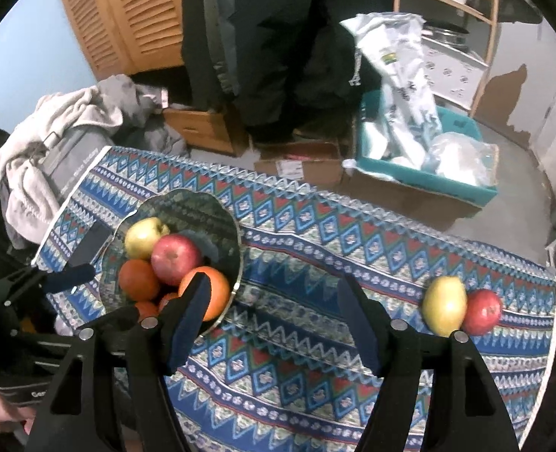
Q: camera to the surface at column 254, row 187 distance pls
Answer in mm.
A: about 363 millimeters
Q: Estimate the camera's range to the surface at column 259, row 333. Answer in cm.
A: about 24.9 centimeters
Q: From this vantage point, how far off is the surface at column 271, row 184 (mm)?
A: about 362 millimeters
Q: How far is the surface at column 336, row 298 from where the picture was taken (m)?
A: about 0.276 meters
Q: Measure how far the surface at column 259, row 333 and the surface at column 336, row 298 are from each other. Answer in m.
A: about 0.103 meters
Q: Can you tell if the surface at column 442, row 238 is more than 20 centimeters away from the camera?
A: yes
